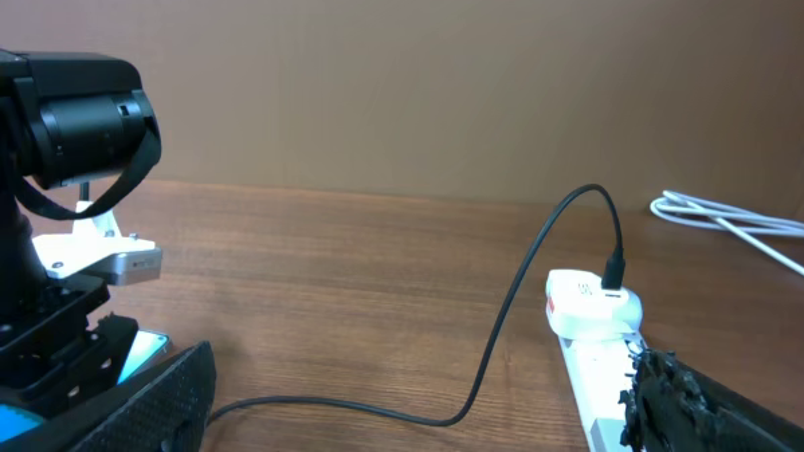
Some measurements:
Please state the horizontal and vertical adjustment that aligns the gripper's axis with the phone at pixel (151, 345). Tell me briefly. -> You'd move 211 mm left and 161 mm down.
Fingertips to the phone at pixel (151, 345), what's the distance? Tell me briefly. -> The gap is 323 mm.
